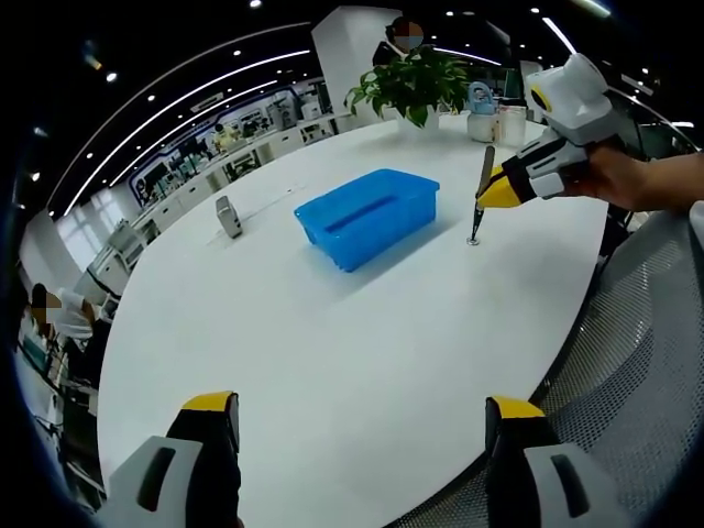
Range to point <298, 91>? 375.9 centimetres
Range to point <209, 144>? 334.0 centimetres
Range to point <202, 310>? 28.5 centimetres
